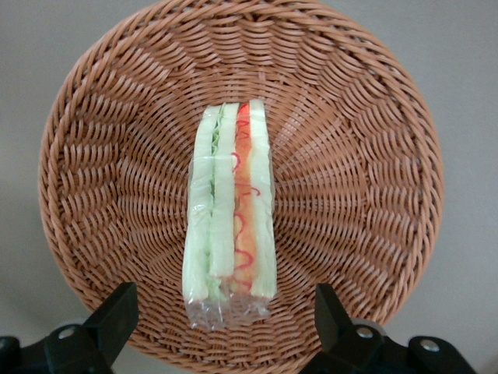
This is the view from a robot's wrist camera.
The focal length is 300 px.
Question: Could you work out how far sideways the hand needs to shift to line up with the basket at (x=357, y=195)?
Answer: 10.2 centimeters right, more or less.

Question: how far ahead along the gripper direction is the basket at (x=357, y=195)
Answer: 9.7 centimeters forward.

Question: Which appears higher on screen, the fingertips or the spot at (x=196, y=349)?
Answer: In the image, the fingertips appear higher than the spot at (x=196, y=349).

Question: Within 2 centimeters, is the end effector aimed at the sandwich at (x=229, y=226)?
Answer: No.

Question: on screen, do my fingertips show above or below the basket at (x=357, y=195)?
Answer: In the image, the fingertips are below the basket at (x=357, y=195).

